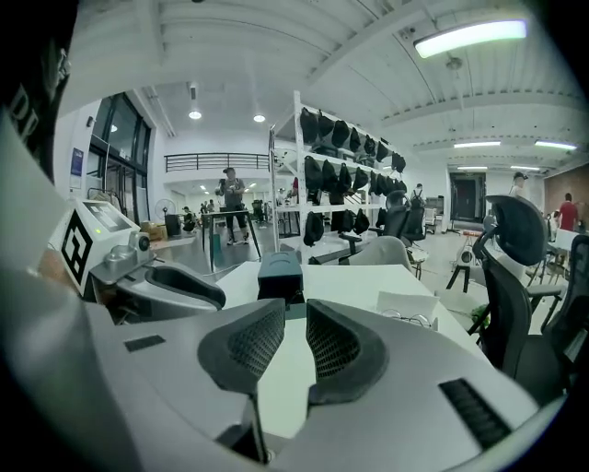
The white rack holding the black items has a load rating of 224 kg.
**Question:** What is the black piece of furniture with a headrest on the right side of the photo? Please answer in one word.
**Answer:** Chair

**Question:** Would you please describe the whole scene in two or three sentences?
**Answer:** A gripper with two dark, textured fingers is in the foreground, facing a white table with a dark box-like object on it. Behind the table, a white rack holds rows of black items, with black office chairs to the right. Several people are around the large white room, which has bright ceiling lights and tall windows on the left.

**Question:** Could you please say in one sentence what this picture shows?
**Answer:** It shows a wide-angle view from a gripper over a white table in a large, bright room with shelves, office chairs and several people in the background.

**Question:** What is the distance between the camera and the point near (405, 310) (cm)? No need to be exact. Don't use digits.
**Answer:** Thirty centimetres.

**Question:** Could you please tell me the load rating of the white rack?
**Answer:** The white rack's load rating is 224 kg.

